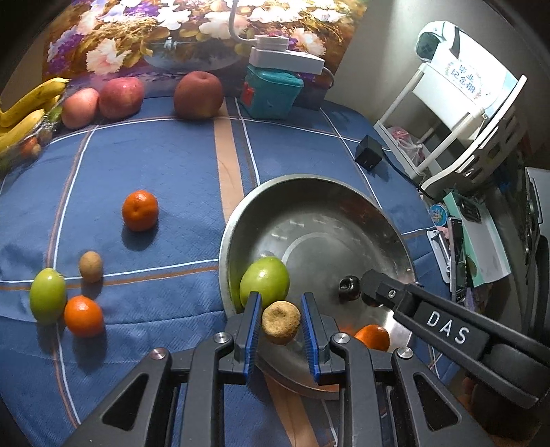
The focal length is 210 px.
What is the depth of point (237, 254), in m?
0.18
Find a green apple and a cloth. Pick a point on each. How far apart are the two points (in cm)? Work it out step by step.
Green apple: at (266, 276), depth: about 16.0 cm
Cloth: at (157, 295), depth: about 15.4 cm
Gap across the image: about 9.5 cm
Depth gap = 16.0 - 15.4 = 0.6 cm
Total distance = sqrt(gap across the image^2 + depth gap^2) = sqrt(9.5^2 + 0.6^2) = 9.5 cm
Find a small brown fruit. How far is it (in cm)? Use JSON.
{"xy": [281, 317], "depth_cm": 11.4}
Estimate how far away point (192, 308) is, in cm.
16.0
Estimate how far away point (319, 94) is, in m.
0.36
